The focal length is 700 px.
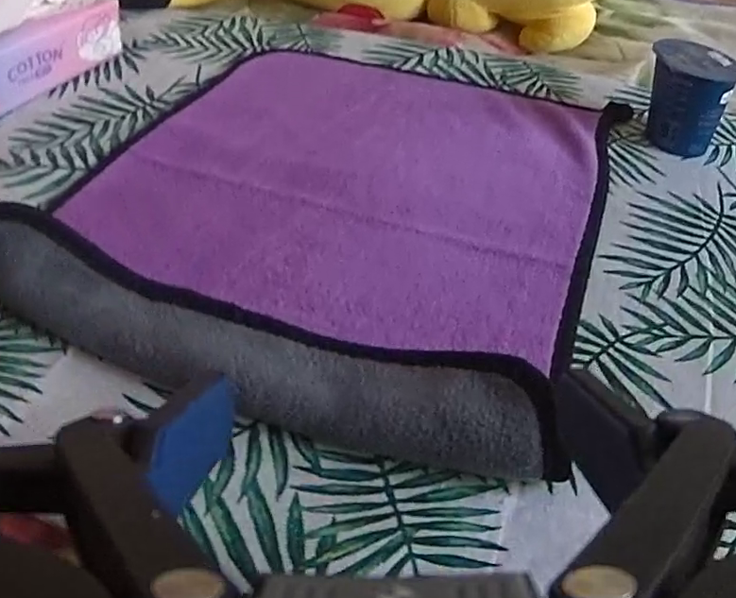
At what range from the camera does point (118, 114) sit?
46.4cm

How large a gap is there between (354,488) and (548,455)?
0.235ft

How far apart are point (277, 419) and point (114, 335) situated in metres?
0.084

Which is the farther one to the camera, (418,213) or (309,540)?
(418,213)

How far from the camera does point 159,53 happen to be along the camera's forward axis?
53.7 centimetres

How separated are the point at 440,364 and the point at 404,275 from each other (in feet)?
0.247

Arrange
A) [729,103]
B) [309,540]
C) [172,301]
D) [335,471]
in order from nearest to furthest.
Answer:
[309,540] → [335,471] → [172,301] → [729,103]

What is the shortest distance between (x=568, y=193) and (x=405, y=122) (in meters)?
0.121

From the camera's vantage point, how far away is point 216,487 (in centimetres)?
25.0

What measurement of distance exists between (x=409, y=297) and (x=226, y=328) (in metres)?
0.088

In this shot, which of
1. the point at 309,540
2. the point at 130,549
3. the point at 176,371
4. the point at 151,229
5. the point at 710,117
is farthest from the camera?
the point at 710,117

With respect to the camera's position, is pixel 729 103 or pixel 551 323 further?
pixel 729 103

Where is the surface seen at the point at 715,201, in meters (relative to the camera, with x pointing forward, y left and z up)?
(0.409, -0.224, 0.059)

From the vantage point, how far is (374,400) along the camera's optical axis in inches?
10.65

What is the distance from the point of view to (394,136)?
442 mm

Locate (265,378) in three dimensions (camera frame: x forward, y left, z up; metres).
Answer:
(0.280, 0.041, -0.032)

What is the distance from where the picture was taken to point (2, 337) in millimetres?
302

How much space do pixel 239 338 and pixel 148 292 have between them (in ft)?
0.172

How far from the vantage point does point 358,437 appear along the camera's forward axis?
26.4cm

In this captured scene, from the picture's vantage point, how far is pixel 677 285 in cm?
34.9

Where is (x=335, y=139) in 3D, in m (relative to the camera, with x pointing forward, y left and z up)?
(0.437, 0.021, 0.101)

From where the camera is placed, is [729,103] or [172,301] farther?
[729,103]

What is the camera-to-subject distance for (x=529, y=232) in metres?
0.371
